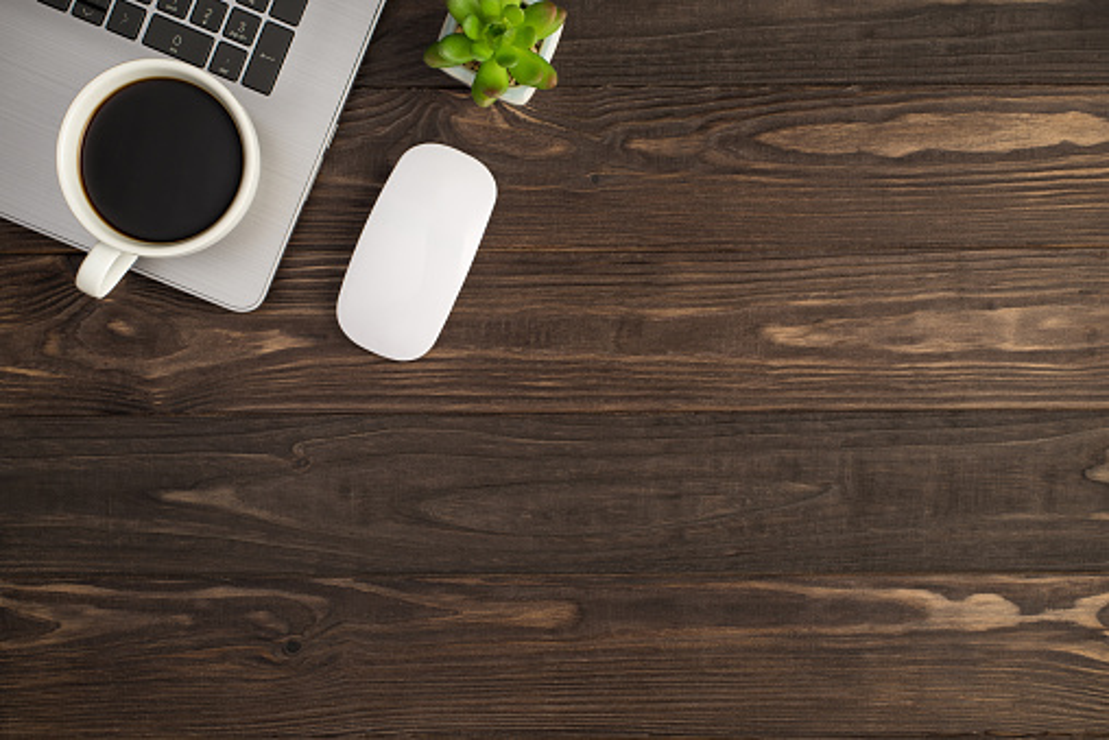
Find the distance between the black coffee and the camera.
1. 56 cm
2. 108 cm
1
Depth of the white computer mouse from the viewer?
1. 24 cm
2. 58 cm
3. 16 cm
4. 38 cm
2
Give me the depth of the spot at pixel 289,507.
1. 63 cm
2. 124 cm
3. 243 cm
1
